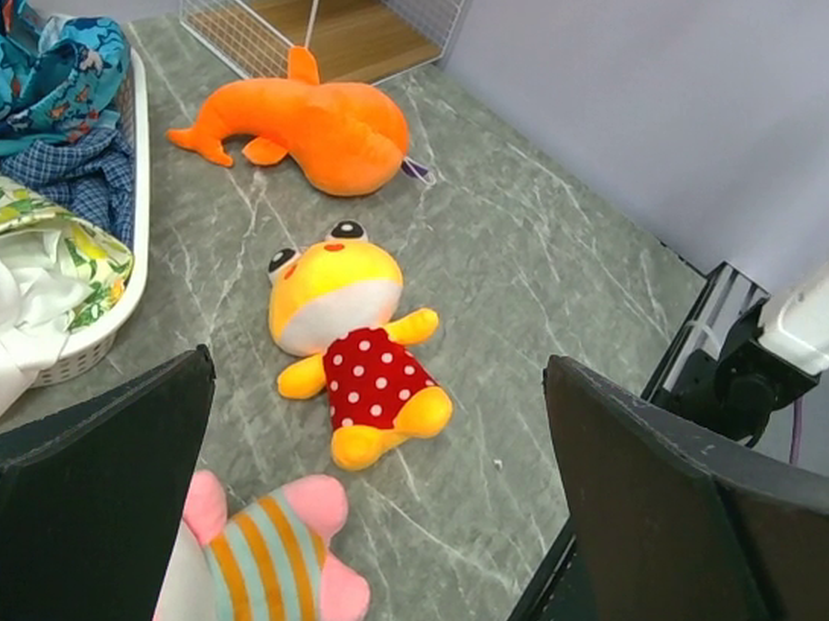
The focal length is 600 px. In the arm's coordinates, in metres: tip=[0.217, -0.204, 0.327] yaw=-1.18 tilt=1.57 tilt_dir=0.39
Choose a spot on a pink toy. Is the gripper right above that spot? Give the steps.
Pink toy: at (257, 576)
Spot straight below the gripper: (254, 594)
Offset right in the image ≈ 0.000 m
Offset up in the image ≈ 0.010 m
Image right, in the arm's axes = (cos(yaw), sin(yaw)) = (cos(-1.18), sin(-1.18)) = (0.381, -0.925)
Image up, in the arm's axes = (-sin(yaw), cos(yaw)) = (0.925, 0.381)
Move = offset right · image right + offset up · image up = 0.000 · (0.381, -0.925) + 0.010 · (0.925, 0.381) = (0.009, 0.004) m
Target = tip + move = (0.217, -0.204) + (0.009, 0.004) = (0.226, -0.200) m
Length of the move = √(0.009² + 0.004²) = 0.010 m
Lined up (within 0.02 m)? 0.010 < 0.02, so yes
